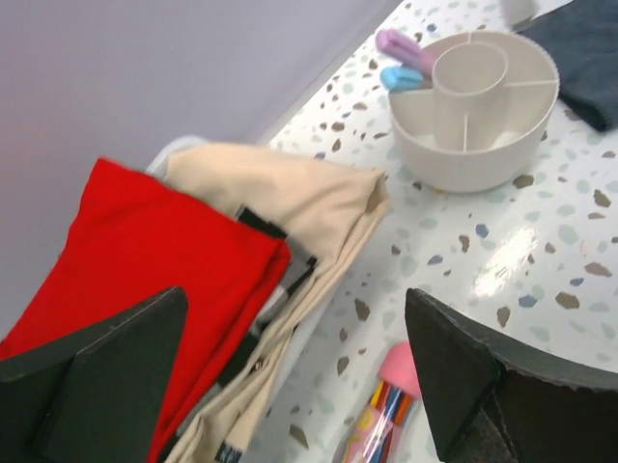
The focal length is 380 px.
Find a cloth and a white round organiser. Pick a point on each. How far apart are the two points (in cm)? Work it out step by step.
Cloth: pixel (142, 238), depth ≈ 30.7 cm
White round organiser: pixel (468, 132), depth ≈ 35.5 cm
Offset across the image ≈ 30.4 cm
Depth offset = 35.5 − 30.7 = 4.8 cm
Total distance = √(offset across the image² + depth offset²) = √(30.4² + 4.8²) = 30.8 cm
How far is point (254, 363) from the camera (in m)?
0.265
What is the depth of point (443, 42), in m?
0.385
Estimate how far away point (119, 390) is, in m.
0.096
